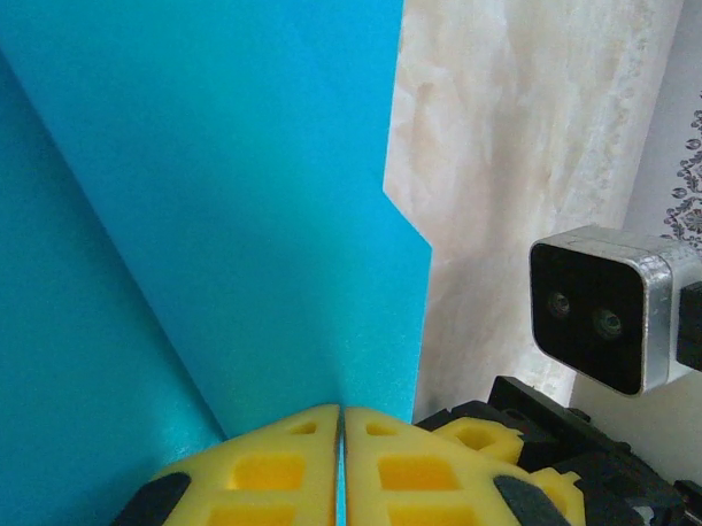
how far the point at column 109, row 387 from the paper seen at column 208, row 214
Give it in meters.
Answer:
0.028 m
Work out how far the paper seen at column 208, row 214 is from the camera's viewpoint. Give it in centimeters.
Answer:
6.8 cm
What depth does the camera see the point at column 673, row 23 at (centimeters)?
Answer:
47.5 cm
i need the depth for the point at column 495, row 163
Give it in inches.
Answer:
6.5 in
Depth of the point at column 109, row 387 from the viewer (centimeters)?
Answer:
6.2 cm
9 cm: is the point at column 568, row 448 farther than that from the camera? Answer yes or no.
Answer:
yes
